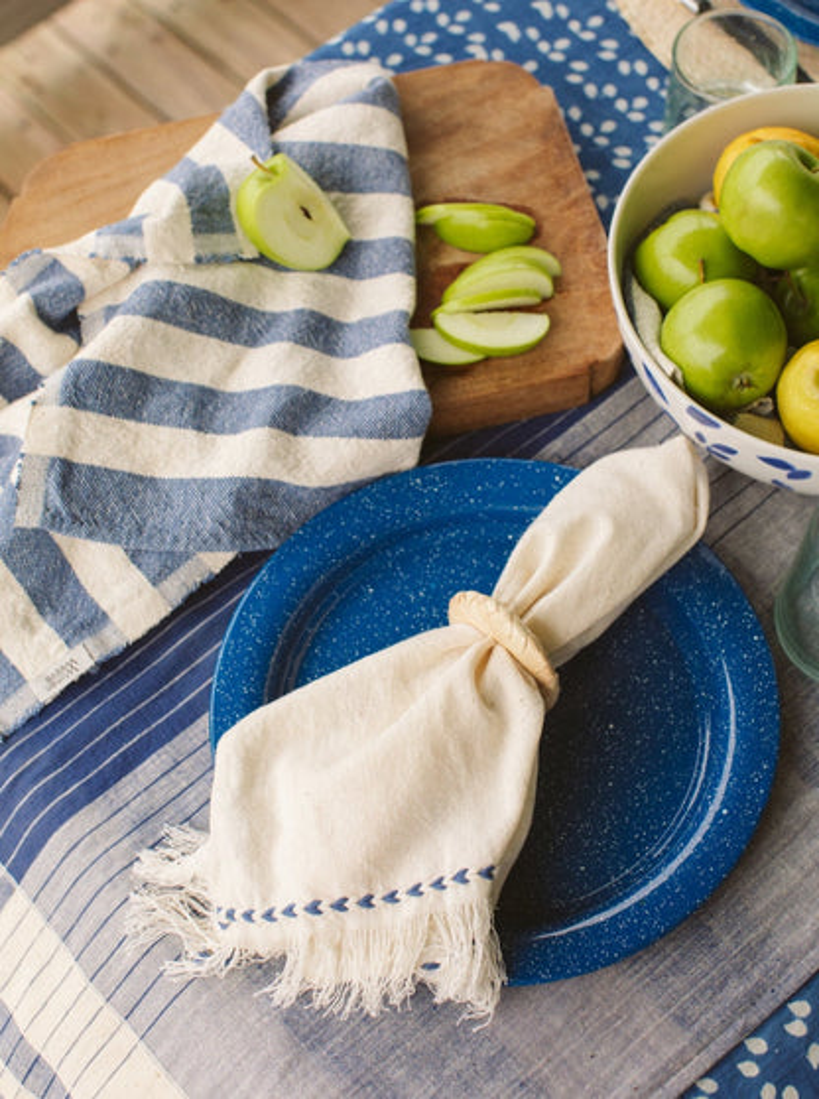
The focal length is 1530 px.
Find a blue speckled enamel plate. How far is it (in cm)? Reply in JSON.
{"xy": [605, 731], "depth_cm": 76.8}
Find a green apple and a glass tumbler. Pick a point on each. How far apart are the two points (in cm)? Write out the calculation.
Green apple: pixel (725, 343), depth ≈ 74.2 cm
Glass tumbler: pixel (727, 62), depth ≈ 90.9 cm
Offset across the image ≈ 19.3 cm
Depth offset = 90.9 - 74.2 = 16.7 cm
Distance = √(offset across the image² + depth offset²) = √(19.3² + 16.7²) = 25.5 cm
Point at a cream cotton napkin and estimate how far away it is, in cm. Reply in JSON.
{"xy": [414, 769], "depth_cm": 70.5}
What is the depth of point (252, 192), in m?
0.857
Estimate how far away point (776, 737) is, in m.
0.743
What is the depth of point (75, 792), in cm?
79.4
